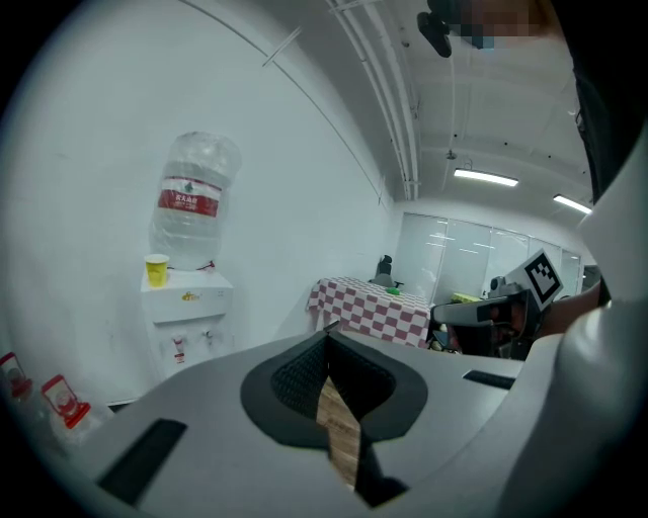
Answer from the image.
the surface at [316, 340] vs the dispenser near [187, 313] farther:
The dispenser near [187, 313]
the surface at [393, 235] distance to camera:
11.9 feet
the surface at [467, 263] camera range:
8.8 feet
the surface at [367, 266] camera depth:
8.5 feet
